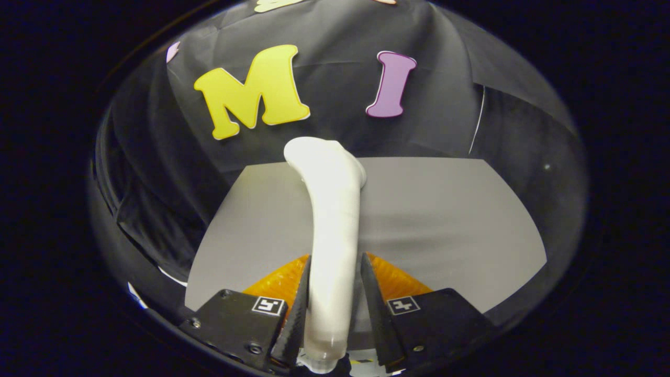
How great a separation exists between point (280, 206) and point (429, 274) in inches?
7.53

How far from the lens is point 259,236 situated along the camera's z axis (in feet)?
0.544

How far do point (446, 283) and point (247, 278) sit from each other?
189mm

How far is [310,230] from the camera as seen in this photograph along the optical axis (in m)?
0.175

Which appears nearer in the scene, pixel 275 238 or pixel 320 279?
pixel 320 279

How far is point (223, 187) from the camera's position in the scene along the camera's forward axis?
22.6 cm

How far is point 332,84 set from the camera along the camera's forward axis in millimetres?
432

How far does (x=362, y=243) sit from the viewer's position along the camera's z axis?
0.158 metres

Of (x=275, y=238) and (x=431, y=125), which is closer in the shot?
(x=275, y=238)

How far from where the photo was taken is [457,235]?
0.148 metres

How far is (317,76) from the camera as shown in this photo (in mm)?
400

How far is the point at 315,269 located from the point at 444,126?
73.2 centimetres

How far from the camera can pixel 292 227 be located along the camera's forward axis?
17.8 centimetres

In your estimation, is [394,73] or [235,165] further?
[235,165]

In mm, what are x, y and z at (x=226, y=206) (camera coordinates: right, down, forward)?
(-168, 25, 208)

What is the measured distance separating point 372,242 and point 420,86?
63.1cm

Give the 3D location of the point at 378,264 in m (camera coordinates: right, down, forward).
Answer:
(0.030, 0.065, 0.117)
